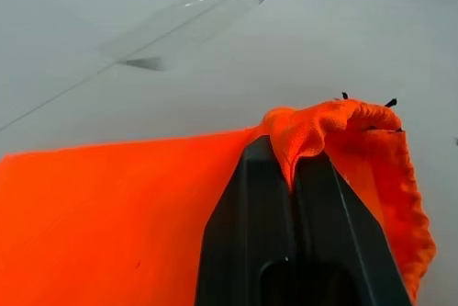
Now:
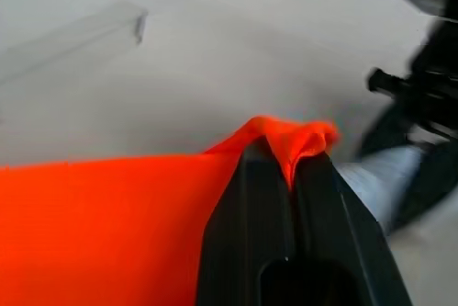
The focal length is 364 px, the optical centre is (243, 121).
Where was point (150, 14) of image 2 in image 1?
out of view
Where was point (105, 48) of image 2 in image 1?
[235, 7]
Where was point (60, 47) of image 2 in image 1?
[198, 8]
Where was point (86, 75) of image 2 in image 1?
[224, 30]
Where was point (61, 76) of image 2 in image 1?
[205, 32]
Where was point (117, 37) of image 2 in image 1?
out of view
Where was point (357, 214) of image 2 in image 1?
on the gripper
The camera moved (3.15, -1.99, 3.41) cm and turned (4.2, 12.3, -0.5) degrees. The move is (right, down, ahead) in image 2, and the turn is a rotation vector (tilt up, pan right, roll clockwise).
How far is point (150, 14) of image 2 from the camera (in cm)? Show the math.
Same point in image 1: out of view, so can't triangulate
Estimated depth ≈ 31.7 cm
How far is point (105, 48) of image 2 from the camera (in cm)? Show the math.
Same point in image 1: (235, 7)
Lens distortion: small
Corrected for the turn = (235, 7) rotated by (-4.2, -12.3, 0.5) degrees = (157, 33)
Shift in x = 157 - 105 = 52 px
Pixels from centre = 157 - 243 = -86 px
Depth = (focal length × move right - pixels from centre × move ahead) / shift = (364 × 3.15 - (-86) × 3.41) / 52 = (1146.6 - (-293.26)) / 52 = 1439.86 / 52 = 27.7 cm
